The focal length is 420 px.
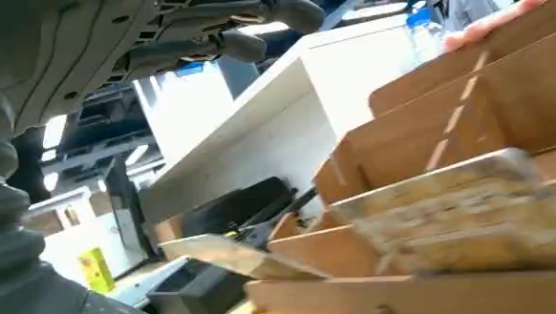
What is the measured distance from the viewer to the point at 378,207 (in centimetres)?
10.3

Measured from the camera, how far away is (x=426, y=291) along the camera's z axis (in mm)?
120

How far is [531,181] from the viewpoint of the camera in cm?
7.6

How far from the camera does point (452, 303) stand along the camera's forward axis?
11.4cm

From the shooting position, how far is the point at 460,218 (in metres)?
0.09

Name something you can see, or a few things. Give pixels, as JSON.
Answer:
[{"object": "card", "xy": [468, 216]}]

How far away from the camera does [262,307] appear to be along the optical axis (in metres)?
0.21

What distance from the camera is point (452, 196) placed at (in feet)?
0.29

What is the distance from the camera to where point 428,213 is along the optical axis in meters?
0.10
